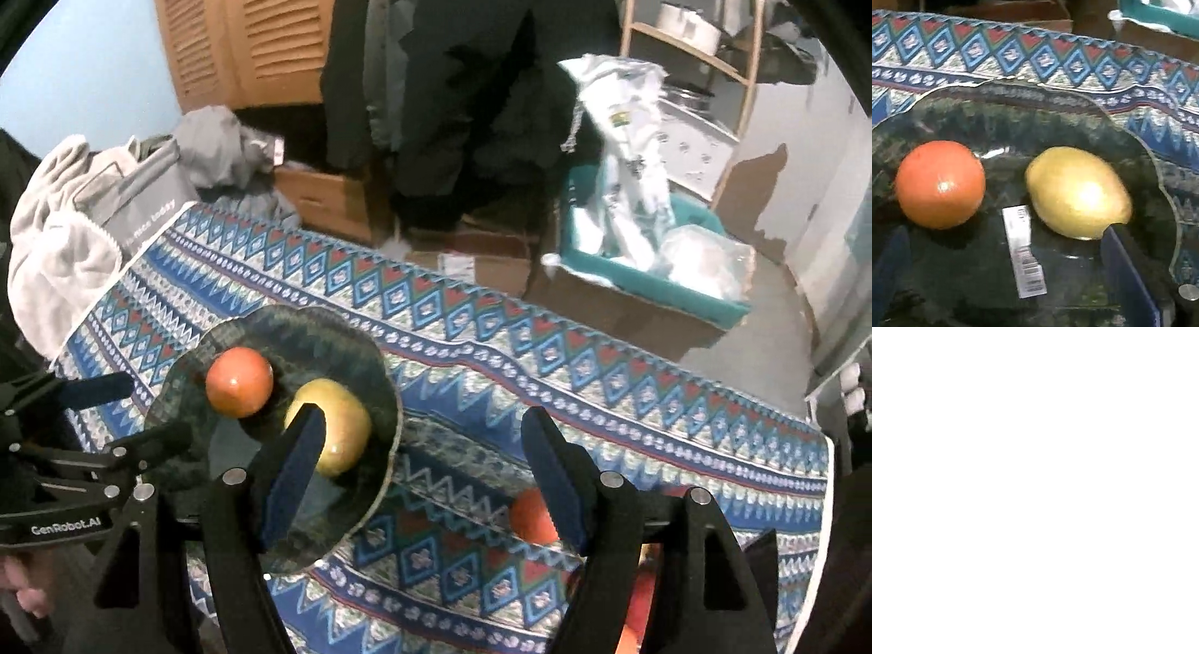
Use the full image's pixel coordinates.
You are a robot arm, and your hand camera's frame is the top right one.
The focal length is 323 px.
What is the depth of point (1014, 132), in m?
0.27
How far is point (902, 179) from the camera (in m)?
0.22
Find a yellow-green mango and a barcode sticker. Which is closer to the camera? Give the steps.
Yellow-green mango: at (1078, 199), depth ≈ 20.9 cm
Barcode sticker: at (1023, 251), depth ≈ 23.9 cm
Compare the depths: 20.9 < 23.9
Closer to the camera: yellow-green mango
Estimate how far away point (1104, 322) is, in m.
0.21
